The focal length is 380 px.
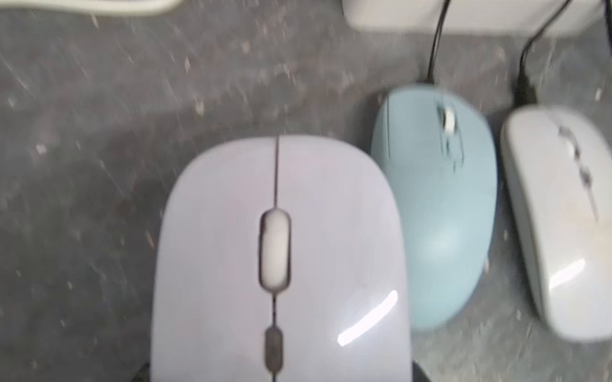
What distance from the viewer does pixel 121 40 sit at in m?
0.186

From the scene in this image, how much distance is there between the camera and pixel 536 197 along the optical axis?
0.621 ft

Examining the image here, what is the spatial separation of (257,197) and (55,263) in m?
0.124

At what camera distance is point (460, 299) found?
168 millimetres

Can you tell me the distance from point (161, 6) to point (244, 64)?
2.06 inches

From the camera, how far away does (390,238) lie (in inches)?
3.40

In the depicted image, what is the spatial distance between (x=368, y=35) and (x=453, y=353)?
6.39 inches

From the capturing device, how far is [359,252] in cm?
8.4

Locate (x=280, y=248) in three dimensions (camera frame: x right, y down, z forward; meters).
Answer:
(-0.006, 0.012, 0.084)

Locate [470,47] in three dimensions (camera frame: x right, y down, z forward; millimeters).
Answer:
(97, -81, 229)

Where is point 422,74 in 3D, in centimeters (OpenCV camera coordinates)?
(6.6, -6.3, 21.9)

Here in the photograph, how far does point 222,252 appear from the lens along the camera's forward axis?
8.4cm

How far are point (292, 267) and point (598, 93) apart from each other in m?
0.250

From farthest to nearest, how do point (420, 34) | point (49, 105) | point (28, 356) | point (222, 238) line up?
point (420, 34)
point (49, 105)
point (28, 356)
point (222, 238)

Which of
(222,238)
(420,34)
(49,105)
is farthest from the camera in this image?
(420,34)

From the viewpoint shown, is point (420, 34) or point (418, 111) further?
point (420, 34)

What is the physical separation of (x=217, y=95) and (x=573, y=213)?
180mm

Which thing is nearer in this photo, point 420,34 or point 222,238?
point 222,238

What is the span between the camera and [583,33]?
25.0 cm

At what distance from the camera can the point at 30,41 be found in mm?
176

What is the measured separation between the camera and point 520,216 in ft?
0.646

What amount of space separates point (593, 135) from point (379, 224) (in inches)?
7.20
